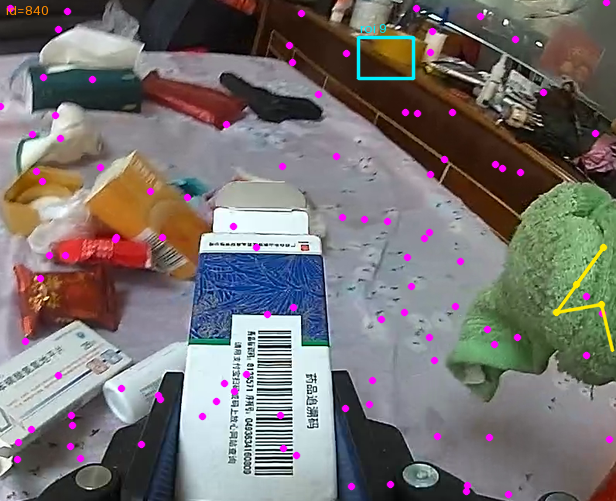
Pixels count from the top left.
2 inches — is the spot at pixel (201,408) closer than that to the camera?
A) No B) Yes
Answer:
A
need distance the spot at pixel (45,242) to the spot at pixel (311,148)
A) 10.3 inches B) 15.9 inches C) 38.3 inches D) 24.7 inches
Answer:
B
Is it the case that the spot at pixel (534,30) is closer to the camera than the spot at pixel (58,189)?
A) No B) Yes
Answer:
A
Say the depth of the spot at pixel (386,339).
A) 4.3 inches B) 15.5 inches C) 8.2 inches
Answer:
B
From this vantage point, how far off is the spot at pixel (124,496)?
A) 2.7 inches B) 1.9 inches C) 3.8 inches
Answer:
A
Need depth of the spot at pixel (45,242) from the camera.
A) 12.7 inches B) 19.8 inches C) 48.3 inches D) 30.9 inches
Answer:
A
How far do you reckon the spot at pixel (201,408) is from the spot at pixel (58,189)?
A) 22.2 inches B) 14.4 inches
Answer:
B
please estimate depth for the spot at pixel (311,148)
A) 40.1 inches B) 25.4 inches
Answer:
B
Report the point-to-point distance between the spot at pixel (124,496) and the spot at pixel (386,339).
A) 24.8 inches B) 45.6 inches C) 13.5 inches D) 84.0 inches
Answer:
C
